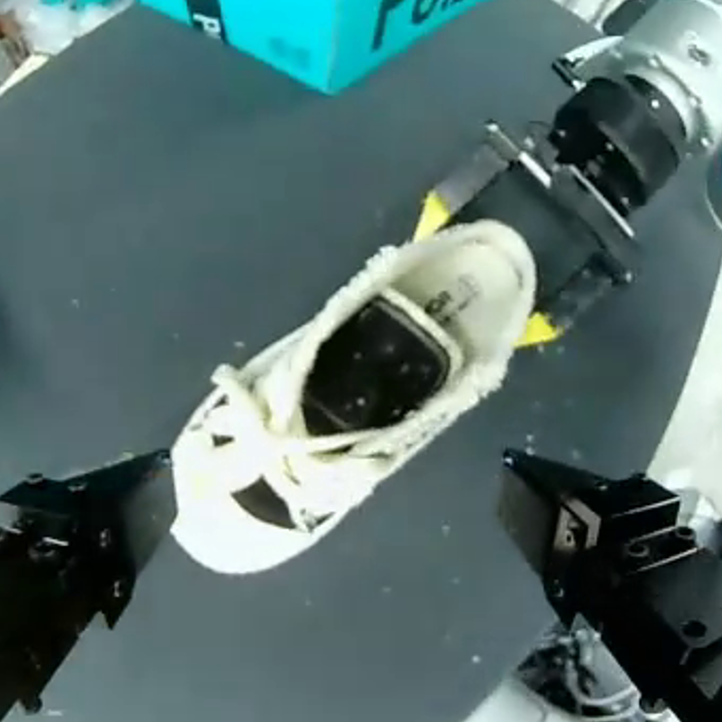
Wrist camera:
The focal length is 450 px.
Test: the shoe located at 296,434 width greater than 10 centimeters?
nope
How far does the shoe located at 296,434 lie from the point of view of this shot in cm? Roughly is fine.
18 centimeters
